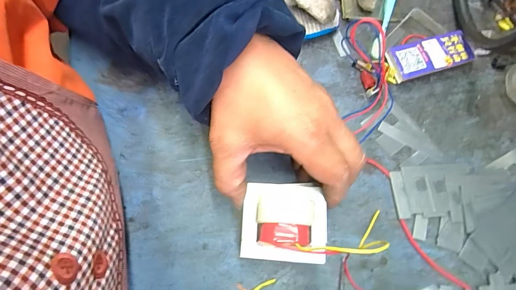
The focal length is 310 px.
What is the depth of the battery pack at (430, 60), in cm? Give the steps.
Edge pixels: (390, 66), (468, 43)
True size ≈ 8.4 cm
Size in pixels = √((468 − 390)² + (66 − 43)²) = 81 px
Distance = focal length × true size / size in pixels = 310 × 8.4 / 81 = 32.1 cm
